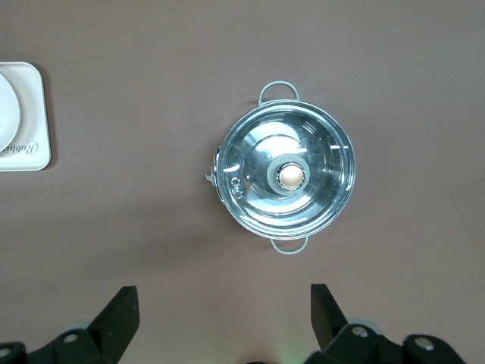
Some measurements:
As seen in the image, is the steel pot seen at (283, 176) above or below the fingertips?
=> The steel pot seen at (283, 176) appears above the fingertips in the image.
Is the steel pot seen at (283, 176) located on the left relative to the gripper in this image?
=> No.
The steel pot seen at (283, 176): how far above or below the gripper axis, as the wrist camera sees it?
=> 0.036 m up in the tool frame.
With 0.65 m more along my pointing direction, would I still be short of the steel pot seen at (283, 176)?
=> No.
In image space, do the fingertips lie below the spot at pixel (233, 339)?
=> No.
